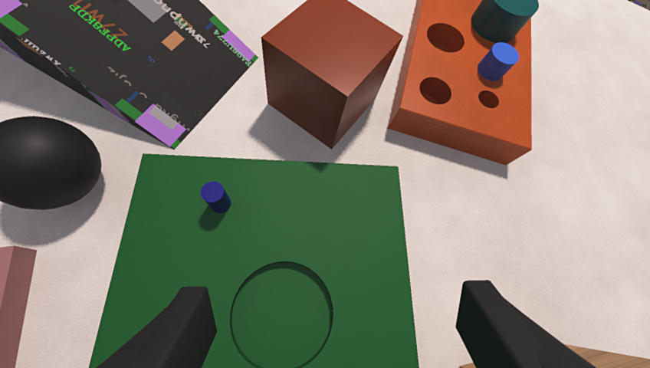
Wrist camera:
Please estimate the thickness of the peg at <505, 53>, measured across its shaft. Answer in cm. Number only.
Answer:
1.6
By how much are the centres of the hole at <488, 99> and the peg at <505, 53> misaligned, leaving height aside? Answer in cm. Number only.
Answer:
2.3
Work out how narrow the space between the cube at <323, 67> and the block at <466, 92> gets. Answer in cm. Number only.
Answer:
1.2
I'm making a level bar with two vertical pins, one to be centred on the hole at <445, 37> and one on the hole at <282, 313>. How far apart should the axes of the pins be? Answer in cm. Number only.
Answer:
18.5
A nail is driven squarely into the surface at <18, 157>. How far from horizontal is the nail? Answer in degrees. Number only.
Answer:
67
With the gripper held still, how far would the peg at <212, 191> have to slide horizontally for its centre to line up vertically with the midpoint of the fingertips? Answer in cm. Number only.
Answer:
6.5
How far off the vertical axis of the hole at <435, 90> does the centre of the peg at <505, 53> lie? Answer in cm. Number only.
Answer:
4.2
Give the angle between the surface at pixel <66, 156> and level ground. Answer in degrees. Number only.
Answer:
57
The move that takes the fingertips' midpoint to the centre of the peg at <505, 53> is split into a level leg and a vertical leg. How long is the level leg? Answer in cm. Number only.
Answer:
16.7
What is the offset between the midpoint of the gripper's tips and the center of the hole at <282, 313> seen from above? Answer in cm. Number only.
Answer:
1.5
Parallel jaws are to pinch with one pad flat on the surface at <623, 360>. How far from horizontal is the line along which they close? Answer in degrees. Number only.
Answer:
0
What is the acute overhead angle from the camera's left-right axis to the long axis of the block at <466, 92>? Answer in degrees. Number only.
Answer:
74
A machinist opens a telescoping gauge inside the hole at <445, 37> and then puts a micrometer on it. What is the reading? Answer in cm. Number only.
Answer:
2.5
